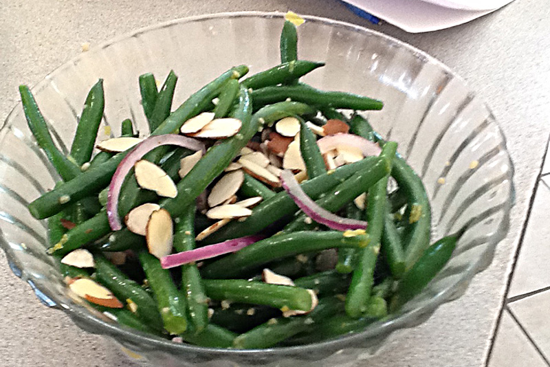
Between the sliced almond located at x=94, y=293 and the green bean located at x=110, y=167, the physically larger object is the green bean.
From the image, the width of the red onion slice located at x=208, y=251 is estimated at 5 millimetres.
Lengthwise, the toasted almond slice located at x=159, y=234 comes in at around 20 millimetres.
Judging from the image, the red onion slice located at x=208, y=251 is about 42 millimetres long.
Measured end to end, the cut green bean located at x=280, y=250 is approximately 67 millimetres.
The toasted almond slice located at x=159, y=234 measures 11 millimetres across.
